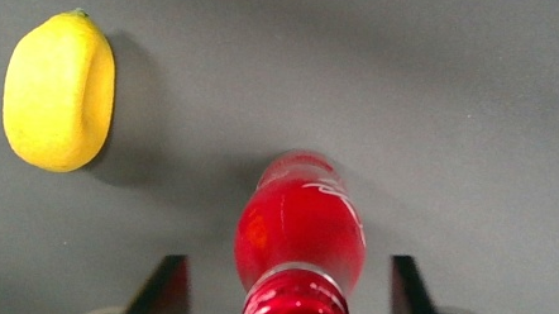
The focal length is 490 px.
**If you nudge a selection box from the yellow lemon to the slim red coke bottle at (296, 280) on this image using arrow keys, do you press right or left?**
right

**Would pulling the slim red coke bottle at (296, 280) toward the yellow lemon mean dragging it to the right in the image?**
no

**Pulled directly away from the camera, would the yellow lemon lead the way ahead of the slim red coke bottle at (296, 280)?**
yes

